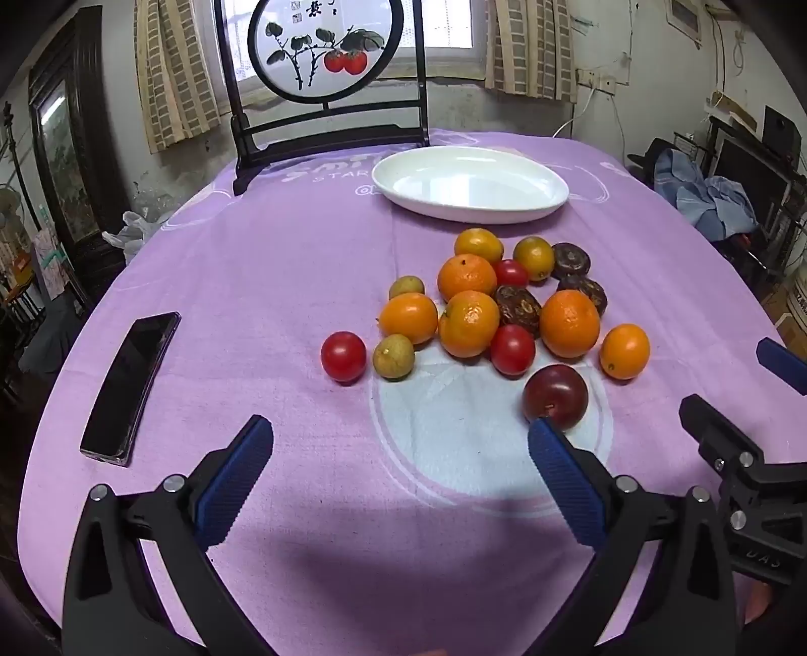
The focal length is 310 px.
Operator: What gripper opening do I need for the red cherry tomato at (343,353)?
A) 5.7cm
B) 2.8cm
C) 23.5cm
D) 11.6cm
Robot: B)
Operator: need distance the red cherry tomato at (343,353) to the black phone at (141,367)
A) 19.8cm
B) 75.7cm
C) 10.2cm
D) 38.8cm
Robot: A)
